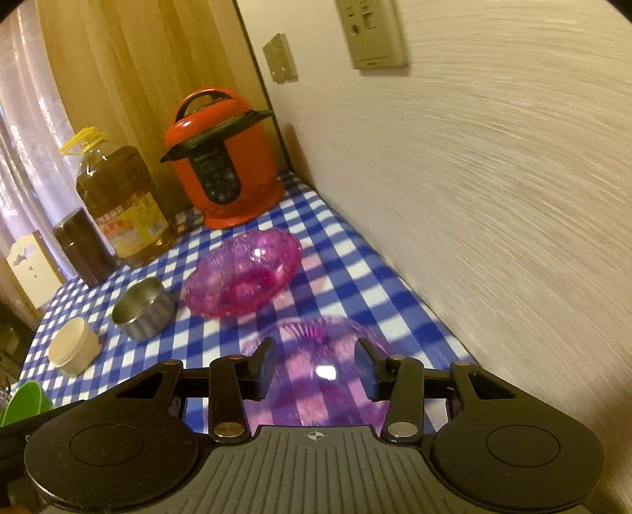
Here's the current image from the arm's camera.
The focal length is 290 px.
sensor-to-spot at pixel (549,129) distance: 0.096 m
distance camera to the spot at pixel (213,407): 0.065 m
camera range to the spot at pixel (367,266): 0.399 m
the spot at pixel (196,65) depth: 0.550 m
